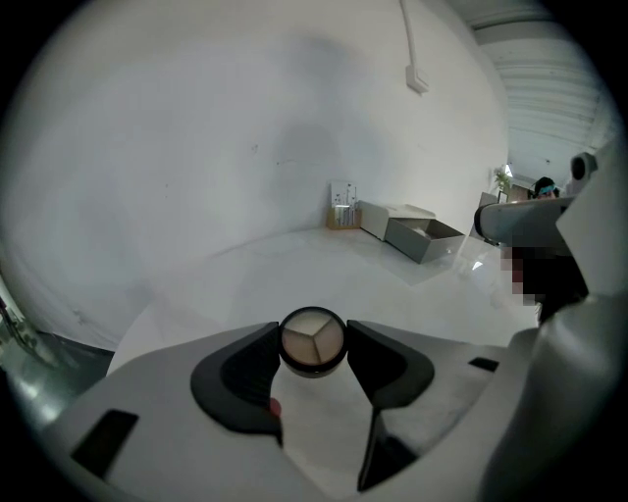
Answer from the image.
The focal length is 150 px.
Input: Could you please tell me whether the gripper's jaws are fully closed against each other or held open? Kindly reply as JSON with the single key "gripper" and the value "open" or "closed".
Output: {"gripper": "open"}
Input: Answer this for the image: pixel <287, 358> closer to the camera than pixel <226, 317>? Yes or no?
Output: Yes.
Input: depth from camera for the round compact at <313, 342>
Round it. Use a full sentence.
Output: The round compact at <313, 342> lies at roughly 3 in from the camera.
Input: What's the depth of pixel <284, 384> in this frame? Round it. Tell me briefly.
Output: From the lens, pixel <284, 384> is about 4 in away.
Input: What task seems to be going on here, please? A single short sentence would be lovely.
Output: The robot seems to be moving a small round item over a white table.
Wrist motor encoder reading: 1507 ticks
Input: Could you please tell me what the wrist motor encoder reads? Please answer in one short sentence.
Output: The wrist motor encoder reads 1507 ticks.
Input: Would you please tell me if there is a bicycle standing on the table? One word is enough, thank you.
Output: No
Input: I want to know how far pixel <407, 306> is from the camera. Round it. Use a full sentence.
Output: From the viewpoint of this photo, pixel <407, 306> is 7 in away.
